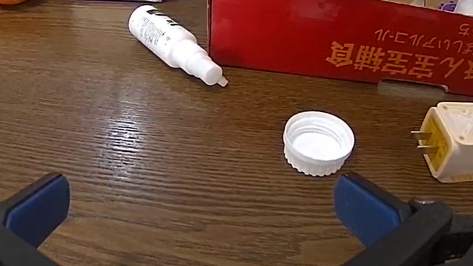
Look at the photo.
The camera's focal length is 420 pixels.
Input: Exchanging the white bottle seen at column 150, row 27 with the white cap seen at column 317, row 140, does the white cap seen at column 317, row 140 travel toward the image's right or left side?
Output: left
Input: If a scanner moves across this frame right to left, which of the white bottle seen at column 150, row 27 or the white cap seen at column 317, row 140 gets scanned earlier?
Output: the white cap
